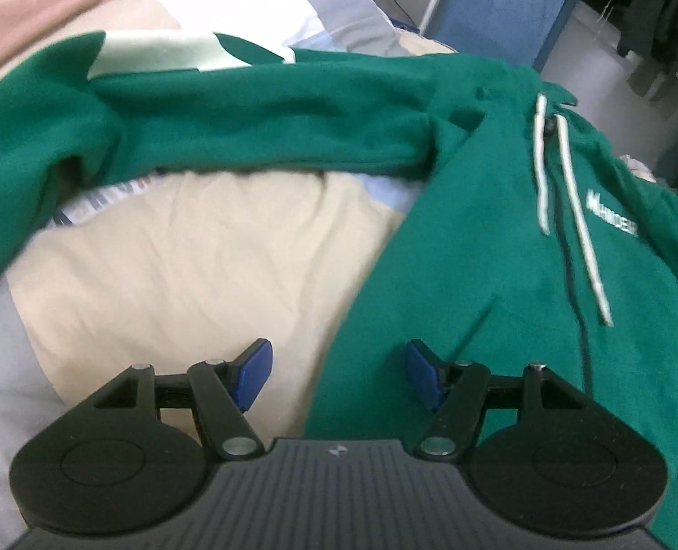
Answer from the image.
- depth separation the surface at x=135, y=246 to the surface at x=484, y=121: 8.6 centimetres.
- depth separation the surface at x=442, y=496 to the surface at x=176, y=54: 15.0 centimetres.
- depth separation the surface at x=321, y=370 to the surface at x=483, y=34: 70.7 centimetres.
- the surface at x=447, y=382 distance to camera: 10.3 centimetres.
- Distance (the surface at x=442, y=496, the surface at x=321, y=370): 13.4 centimetres.
